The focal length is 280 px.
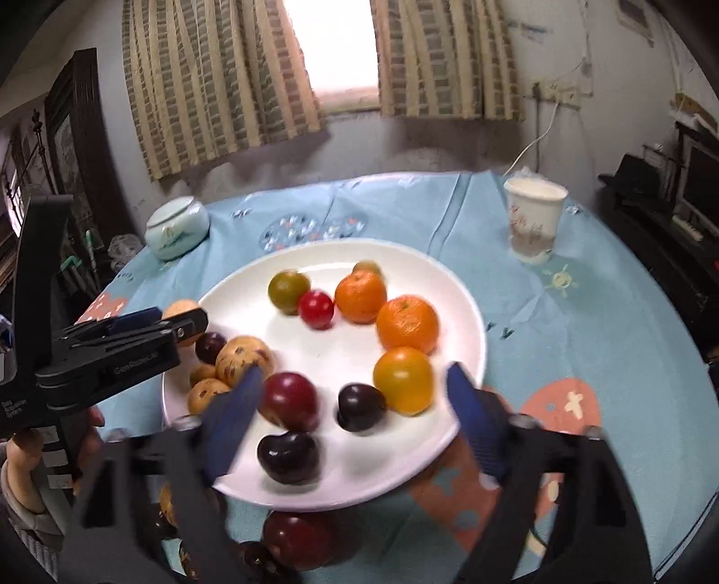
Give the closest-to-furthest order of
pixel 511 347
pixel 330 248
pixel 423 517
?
pixel 423 517, pixel 511 347, pixel 330 248

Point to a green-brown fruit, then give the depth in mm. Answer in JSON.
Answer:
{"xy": [289, 290], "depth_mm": 240}

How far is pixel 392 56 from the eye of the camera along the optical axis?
1.961 feet

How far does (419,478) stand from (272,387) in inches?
4.12

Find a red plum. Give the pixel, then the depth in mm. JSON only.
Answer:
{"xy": [290, 401], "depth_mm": 150}

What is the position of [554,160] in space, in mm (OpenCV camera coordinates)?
(749, -500, 752)

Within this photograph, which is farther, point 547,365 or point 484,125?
point 484,125

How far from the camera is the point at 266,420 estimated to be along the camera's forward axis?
6.85 inches

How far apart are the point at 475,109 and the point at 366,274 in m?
0.721

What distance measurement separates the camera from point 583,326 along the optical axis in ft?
0.589

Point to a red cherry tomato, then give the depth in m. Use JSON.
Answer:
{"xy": [317, 309], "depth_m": 0.225}

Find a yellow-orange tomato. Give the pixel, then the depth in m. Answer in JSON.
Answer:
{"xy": [403, 380], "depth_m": 0.152}

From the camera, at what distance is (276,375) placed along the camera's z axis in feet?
0.533

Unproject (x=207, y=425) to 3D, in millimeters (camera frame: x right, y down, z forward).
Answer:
(-45, 41, 69)

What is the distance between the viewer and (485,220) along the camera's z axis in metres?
0.348

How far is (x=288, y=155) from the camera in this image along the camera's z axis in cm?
94.9

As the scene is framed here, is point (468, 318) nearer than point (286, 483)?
No

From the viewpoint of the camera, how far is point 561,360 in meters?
0.167

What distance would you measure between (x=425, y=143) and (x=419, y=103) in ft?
0.598

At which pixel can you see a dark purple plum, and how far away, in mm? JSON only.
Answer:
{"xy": [289, 457], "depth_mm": 126}

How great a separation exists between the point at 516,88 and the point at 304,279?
0.882 metres

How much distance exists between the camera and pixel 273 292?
0.798ft
